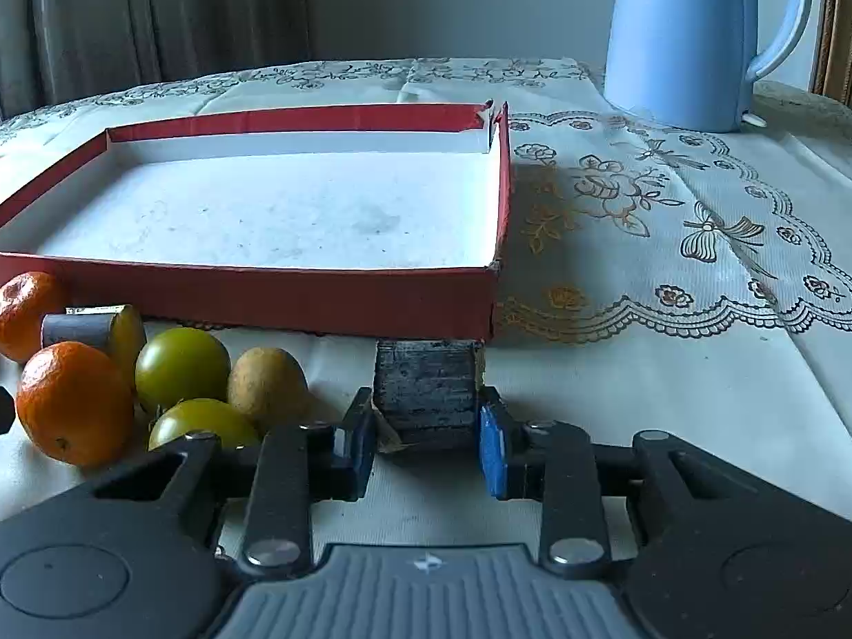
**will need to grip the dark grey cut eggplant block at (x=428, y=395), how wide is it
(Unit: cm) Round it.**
3

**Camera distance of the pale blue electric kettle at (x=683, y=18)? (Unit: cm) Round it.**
38

